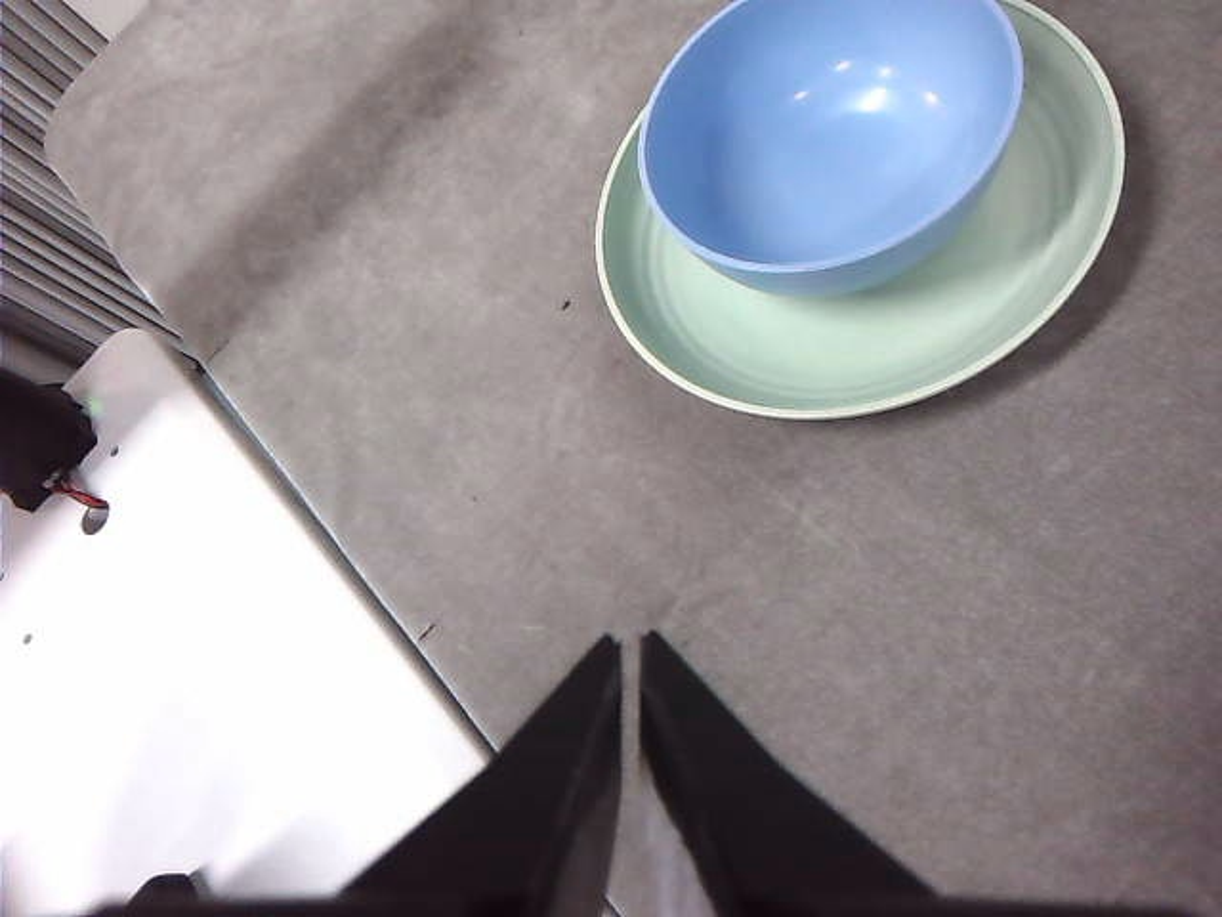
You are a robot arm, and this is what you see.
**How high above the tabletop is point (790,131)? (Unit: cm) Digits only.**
1.6

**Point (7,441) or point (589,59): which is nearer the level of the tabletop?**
point (589,59)

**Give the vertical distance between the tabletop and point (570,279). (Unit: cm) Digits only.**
0.0

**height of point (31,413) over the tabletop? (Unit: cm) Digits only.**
3.7

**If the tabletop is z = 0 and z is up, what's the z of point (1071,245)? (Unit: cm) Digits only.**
1.8

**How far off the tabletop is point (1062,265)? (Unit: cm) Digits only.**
1.8

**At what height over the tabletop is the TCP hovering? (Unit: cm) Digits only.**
19.2

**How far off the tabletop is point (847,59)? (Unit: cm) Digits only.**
2.8

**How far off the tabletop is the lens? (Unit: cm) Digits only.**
30.9

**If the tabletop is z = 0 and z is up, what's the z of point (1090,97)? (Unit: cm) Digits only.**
2.3

